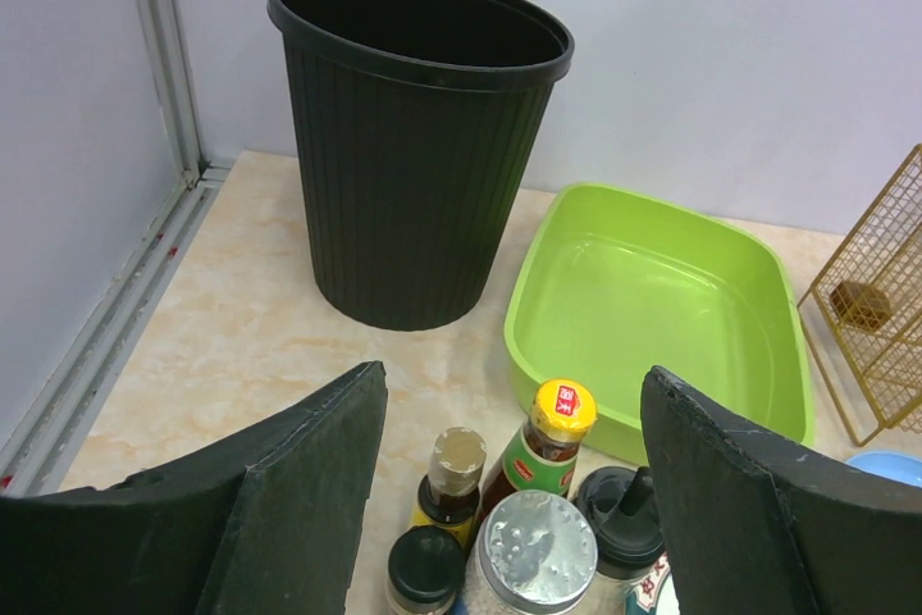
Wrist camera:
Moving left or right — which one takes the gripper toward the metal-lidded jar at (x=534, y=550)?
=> right
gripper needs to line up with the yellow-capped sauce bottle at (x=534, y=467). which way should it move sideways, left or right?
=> right
